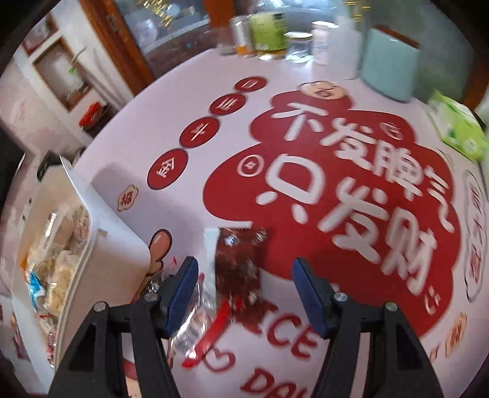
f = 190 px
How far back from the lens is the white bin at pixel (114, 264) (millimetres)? 115 mm
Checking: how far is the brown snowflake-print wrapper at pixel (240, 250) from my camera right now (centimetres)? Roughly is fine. 14 cm
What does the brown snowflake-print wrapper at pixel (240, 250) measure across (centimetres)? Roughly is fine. 3 cm
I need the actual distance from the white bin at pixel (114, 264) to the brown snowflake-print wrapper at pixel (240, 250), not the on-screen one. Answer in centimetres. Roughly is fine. 10 cm
